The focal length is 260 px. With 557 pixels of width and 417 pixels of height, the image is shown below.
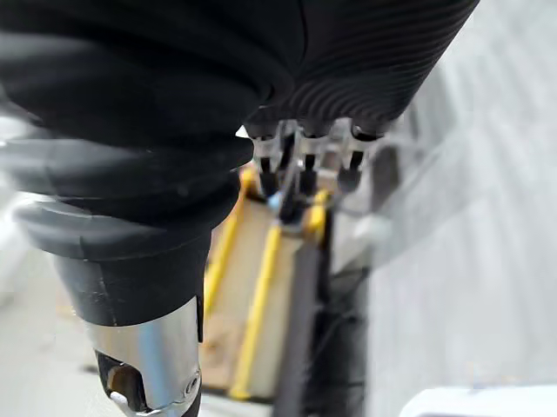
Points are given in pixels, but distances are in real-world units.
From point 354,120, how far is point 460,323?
1.066m

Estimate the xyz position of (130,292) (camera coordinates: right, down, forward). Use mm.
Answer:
(-40, 21, 74)

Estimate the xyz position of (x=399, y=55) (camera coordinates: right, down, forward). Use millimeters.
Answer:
(31, -40, 64)

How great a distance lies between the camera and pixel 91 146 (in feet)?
0.166

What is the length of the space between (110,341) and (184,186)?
56 mm

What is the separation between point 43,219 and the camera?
2.20 inches

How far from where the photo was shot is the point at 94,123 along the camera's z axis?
48mm

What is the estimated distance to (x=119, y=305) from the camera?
7.5 cm

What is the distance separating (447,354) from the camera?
0.902 m

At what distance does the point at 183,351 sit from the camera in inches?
3.84

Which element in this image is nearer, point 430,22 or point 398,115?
point 430,22

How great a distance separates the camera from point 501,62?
930 millimetres

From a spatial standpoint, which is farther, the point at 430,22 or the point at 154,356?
the point at 154,356

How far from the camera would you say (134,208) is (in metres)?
0.060

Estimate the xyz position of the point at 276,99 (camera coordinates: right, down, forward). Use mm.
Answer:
(1, -32, 71)

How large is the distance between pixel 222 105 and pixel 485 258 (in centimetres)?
106.8

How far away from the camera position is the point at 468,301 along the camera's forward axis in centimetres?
87.3

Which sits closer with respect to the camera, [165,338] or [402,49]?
[402,49]

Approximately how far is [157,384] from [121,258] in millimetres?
57

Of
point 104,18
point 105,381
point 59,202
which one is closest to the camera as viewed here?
point 104,18

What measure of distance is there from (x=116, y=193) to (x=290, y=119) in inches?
2.52

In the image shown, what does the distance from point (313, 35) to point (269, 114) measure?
0.035 m

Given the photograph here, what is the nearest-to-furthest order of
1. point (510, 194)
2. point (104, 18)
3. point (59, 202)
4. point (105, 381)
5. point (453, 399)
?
point (104, 18)
point (59, 202)
point (105, 381)
point (453, 399)
point (510, 194)
